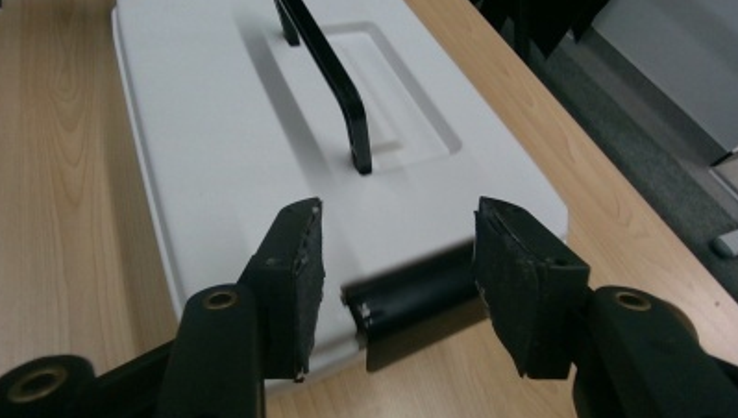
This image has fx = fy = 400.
pixel [78, 283]/pixel [603, 230] farther from lens:
Pixel [603, 230]
pixel [91, 141] or pixel [267, 258] farther away:
Pixel [91, 141]
sensor-to-pixel [627, 326] distance:
6.0 cm
pixel [692, 49] camera depth:
148.6 cm
pixel [496, 246] observed depth:
8.8 cm
